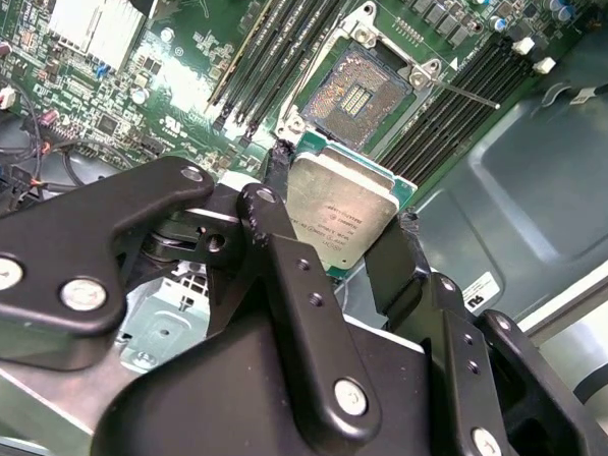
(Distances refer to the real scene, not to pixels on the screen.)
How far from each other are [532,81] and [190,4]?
0.22 m

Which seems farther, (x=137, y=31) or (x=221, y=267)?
(x=137, y=31)

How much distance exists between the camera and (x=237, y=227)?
0.352 ft

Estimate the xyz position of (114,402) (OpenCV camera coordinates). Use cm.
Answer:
(-2.6, 2.4, 5.5)

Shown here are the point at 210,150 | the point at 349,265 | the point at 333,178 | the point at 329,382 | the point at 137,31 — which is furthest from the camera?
the point at 210,150

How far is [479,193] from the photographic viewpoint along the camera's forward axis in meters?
0.26

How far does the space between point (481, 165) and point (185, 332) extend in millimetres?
237

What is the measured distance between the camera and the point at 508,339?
4.25 inches

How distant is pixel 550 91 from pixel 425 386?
0.796 ft

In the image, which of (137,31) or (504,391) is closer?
(504,391)

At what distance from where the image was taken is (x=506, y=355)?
10.6cm

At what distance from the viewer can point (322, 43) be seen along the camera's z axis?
248 millimetres

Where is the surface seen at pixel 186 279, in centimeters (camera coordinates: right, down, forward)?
(-8.3, 3.6, 28.6)

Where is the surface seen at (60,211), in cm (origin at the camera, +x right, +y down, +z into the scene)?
(-4.5, -0.3, 7.4)

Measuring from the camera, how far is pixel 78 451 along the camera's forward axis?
5.8 cm

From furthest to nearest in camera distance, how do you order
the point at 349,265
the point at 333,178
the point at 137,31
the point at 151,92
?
the point at 151,92 > the point at 137,31 > the point at 349,265 > the point at 333,178

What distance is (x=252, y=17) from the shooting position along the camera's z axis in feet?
0.80

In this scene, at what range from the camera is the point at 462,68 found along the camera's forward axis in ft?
0.85

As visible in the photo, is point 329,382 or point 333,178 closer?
point 329,382

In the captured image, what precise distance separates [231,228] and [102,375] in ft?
0.17

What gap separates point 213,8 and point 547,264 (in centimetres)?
23.4

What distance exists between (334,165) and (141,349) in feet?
0.74

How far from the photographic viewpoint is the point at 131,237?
0.277ft
